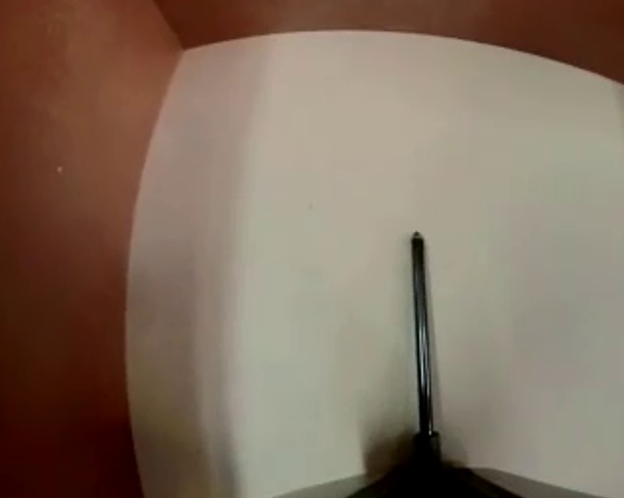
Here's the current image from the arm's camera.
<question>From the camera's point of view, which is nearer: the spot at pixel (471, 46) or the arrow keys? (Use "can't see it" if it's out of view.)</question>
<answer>can't see it</answer>
<question>How far off is the spot at pixel (191, 373) from whoever took this picture? Give it in cm.</question>
<answer>Looking through the camera, the spot at pixel (191, 373) is about 11.6 cm away.</answer>
<question>How far does the camera sit from the screwdriver? Give it in cm. (Use "can't see it" if it's out of view.)</question>
<answer>The distance between the lens and the screwdriver is 9.2 cm.</answer>
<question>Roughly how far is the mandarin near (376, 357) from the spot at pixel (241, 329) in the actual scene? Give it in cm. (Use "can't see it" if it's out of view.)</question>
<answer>can't see it</answer>
<question>What distance separates the spot at pixel (304, 168) from the camera? Give it in cm.</question>
<answer>The depth at the spot at pixel (304, 168) is 12.8 cm.</answer>
